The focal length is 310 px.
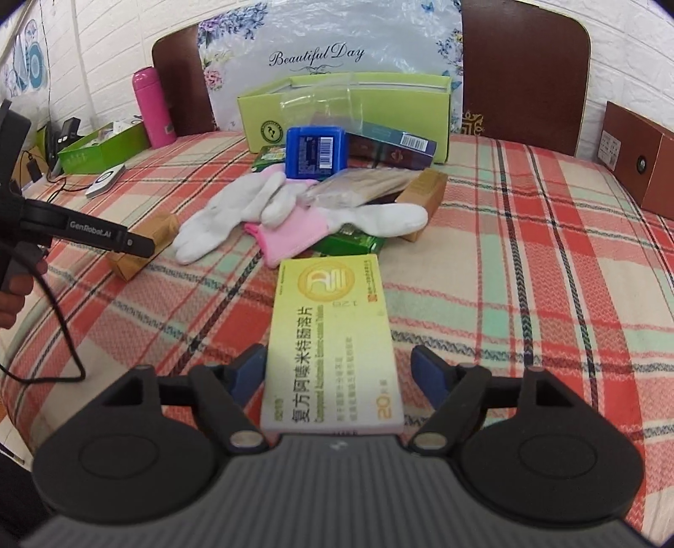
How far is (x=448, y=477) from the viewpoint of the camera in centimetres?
4.5

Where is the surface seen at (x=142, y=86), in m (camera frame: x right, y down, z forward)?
(-0.415, -0.396, 0.475)

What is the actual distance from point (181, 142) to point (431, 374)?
0.647 m

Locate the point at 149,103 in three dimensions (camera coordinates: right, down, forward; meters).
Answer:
(-0.407, -0.367, 0.511)

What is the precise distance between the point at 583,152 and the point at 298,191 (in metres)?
0.479

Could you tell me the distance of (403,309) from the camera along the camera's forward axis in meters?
0.199

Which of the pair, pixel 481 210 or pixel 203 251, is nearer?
pixel 203 251

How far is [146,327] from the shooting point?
0.198 meters

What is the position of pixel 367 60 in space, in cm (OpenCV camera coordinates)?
(4.5, -33.8, 41.1)

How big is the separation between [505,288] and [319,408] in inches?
6.13

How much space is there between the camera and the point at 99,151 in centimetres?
47.3

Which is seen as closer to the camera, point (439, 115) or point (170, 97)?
point (439, 115)

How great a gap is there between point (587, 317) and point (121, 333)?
349mm

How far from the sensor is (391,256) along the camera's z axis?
0.238 metres

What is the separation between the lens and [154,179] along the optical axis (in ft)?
1.363

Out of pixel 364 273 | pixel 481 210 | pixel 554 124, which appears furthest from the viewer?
pixel 554 124

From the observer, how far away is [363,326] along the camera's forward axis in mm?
167

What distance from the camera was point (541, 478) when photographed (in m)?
0.038

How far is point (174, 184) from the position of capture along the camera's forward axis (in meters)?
0.387

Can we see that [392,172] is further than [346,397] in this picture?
Yes

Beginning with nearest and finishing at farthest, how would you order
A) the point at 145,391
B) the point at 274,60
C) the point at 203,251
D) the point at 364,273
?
1. the point at 145,391
2. the point at 364,273
3. the point at 203,251
4. the point at 274,60

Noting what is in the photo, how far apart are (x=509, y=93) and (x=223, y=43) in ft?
1.663

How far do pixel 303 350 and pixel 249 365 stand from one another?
0.137 ft
